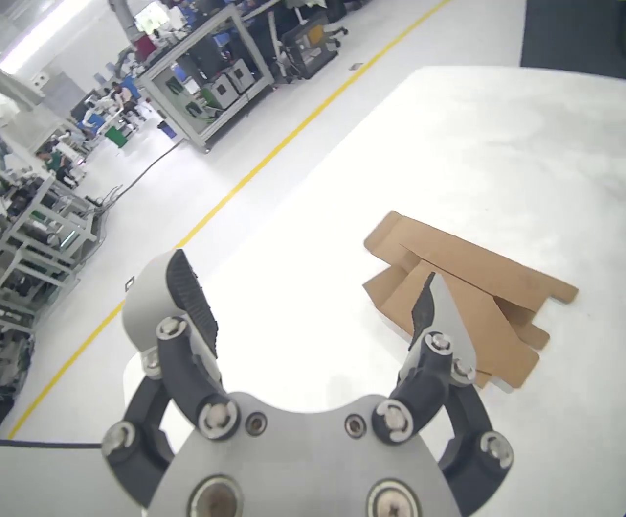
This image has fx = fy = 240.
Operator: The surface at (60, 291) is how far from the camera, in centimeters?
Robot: 278.0 centimeters
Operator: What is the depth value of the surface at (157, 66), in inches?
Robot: 81.7 inches
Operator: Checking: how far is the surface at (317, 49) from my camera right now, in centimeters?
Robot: 238.0 centimeters
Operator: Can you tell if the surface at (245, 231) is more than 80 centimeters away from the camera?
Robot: Yes
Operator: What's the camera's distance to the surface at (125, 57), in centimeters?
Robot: 310.8 centimeters
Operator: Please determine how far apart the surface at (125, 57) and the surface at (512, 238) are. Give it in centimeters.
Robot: 501.1 centimeters
